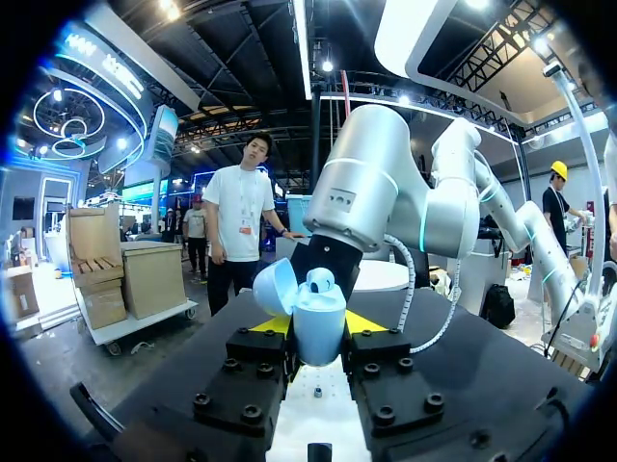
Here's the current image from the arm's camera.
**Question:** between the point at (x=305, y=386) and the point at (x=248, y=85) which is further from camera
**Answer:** the point at (x=248, y=85)

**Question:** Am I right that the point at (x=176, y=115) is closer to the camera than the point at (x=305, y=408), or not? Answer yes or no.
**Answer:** no

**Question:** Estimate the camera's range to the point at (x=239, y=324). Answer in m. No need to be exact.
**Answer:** approx. 0.4 metres

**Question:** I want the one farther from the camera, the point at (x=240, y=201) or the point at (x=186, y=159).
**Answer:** the point at (x=186, y=159)

